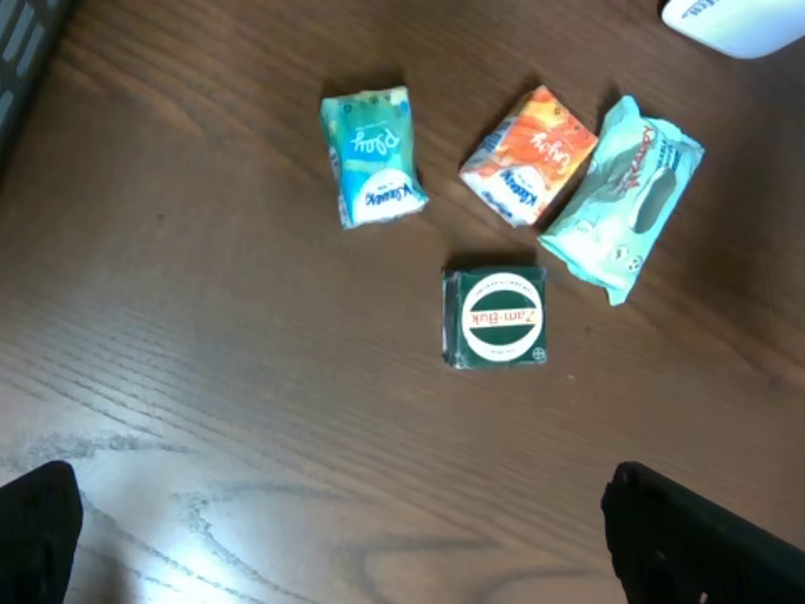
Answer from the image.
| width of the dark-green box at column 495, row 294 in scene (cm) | 6.6 |
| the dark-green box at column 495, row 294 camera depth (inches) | 13.4 |
